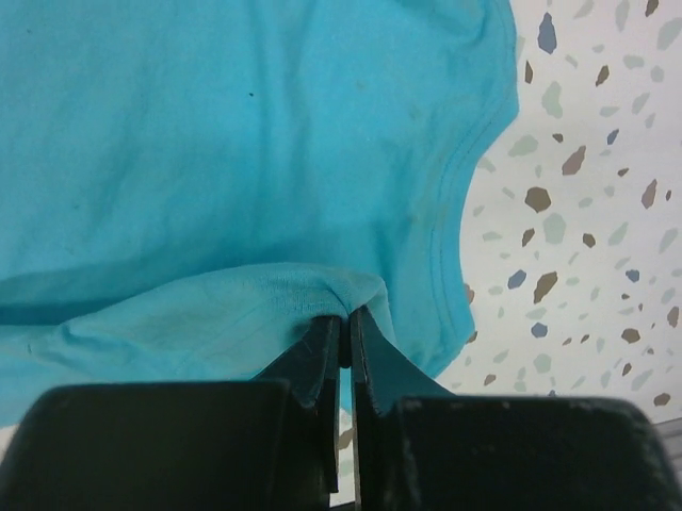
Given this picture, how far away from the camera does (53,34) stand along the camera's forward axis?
0.616 ft

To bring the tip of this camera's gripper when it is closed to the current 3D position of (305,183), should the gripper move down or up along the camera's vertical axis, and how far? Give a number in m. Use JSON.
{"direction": "up", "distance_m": 0.062}

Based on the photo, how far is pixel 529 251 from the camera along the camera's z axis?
29.0 centimetres

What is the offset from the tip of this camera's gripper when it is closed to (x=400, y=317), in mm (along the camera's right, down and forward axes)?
(35, 19, 127)

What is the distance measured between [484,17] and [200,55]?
154 mm

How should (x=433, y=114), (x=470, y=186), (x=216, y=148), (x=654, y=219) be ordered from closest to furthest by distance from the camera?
1. (x=216, y=148)
2. (x=433, y=114)
3. (x=470, y=186)
4. (x=654, y=219)

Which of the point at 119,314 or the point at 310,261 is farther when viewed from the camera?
the point at 310,261

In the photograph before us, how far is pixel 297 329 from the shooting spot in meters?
0.161

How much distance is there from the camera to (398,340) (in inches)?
11.06

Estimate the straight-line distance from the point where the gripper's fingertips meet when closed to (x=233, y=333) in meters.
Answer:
0.078

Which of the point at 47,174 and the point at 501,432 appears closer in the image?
the point at 501,432

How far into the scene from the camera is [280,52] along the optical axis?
0.212 metres

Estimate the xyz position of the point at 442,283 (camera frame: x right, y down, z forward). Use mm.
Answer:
(62, 14, 279)

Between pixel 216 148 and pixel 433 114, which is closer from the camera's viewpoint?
pixel 216 148

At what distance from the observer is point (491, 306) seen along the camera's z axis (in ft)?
0.975

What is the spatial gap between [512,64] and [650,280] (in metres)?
0.213

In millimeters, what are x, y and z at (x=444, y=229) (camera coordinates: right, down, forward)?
(60, -21, 266)

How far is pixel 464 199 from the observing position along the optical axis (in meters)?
0.263

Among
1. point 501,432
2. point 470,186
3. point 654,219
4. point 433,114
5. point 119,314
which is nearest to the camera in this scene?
point 501,432

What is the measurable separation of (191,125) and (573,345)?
31.5 centimetres

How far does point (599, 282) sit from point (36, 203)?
1.199 ft

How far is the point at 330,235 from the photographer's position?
25.0 cm

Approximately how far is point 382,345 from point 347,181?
0.156 metres

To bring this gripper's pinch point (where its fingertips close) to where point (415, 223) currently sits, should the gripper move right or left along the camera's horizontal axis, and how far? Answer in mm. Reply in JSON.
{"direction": "right", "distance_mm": 42}

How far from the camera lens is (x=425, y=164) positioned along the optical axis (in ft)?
0.813

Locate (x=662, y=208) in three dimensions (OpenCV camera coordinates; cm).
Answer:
(23.2, -4.0, 30.7)

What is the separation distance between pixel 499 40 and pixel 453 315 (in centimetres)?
17.1
